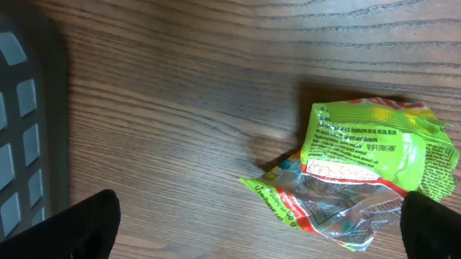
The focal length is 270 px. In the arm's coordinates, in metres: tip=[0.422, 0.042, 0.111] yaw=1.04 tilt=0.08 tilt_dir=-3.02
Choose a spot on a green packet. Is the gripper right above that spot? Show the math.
Green packet: pixel (372, 167)
Spot straight below the gripper: (264, 94)
Offset right in the image: about 0.069 m
Offset up in the image: about -0.029 m
Image right, in the arm's axes = (cos(yaw), sin(yaw)) = (cos(1.04), sin(1.04)) = (0.506, 0.862)
Image up, in the arm's axes = (-sin(yaw), cos(yaw)) = (-0.862, 0.506)
Move = offset right * image right + offset up * image up = 0.069 * (0.506, 0.862) + (-0.029) * (-0.862, 0.506) = (0.060, 0.045) m
Goal = tip + move = (0.422, 0.042) + (0.060, 0.045) = (0.482, 0.087) m
Distance to move = sqrt(0.060^2 + 0.045^2) = 0.075 m
Lined up (within 0.02 m)? 0.075 >= 0.02, so no
